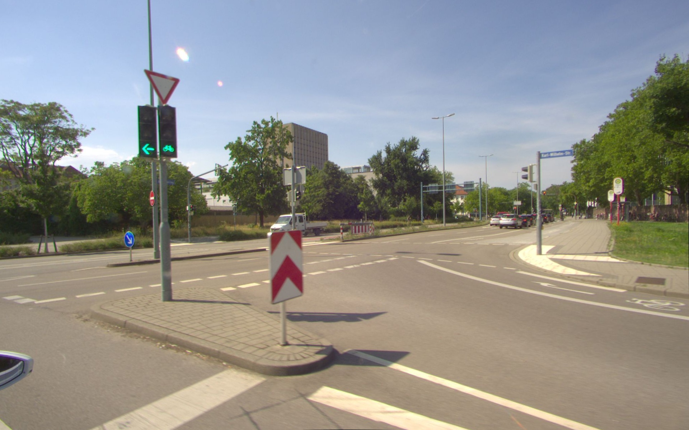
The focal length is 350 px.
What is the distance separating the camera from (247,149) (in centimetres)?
4573

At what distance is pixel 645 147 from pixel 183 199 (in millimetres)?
51780

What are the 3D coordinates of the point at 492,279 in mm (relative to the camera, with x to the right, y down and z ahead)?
(3680, 1392, 8813)

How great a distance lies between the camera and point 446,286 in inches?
315

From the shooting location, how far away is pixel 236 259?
45.3 feet

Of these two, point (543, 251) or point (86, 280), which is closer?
point (86, 280)

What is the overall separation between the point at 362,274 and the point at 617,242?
1204 centimetres

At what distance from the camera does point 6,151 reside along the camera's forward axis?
148ft

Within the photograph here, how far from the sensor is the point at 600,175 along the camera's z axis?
169ft

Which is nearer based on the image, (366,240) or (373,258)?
(373,258)

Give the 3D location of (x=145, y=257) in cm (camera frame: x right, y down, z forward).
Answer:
(-954, 166, 1683)

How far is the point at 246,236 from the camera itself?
33222 mm

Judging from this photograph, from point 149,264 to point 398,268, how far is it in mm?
9239

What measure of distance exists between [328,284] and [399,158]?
73.6 m

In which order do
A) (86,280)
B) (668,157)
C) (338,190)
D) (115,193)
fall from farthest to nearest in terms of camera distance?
(338,190) → (668,157) → (115,193) → (86,280)

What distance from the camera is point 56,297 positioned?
23.3ft

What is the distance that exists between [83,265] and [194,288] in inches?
396

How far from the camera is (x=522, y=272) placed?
983cm

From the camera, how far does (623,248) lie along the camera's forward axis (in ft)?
42.0

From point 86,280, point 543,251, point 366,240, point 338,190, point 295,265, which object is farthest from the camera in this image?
point 338,190

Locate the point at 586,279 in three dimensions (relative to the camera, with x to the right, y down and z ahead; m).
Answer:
(5.98, 1.37, 8.70)

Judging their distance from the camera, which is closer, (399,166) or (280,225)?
(280,225)

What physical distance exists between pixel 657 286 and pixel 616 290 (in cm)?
84
